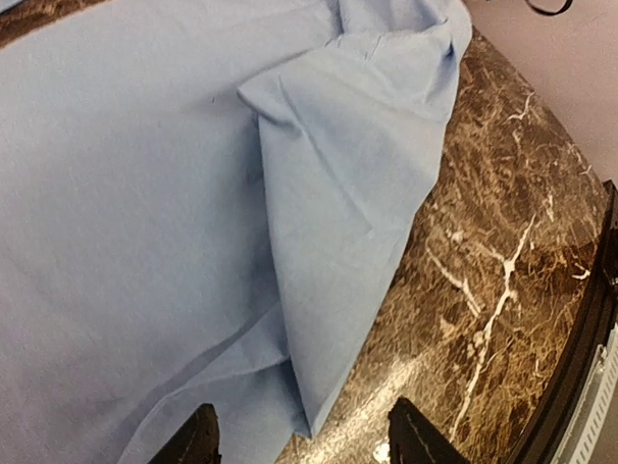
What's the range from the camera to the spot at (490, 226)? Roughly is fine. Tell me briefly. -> That's 0.29m.
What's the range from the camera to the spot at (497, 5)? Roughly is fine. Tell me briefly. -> That's 0.52m.
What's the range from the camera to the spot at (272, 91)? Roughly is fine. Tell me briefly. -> That's 0.19m.
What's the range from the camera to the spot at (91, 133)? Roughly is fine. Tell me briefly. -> That's 0.19m.
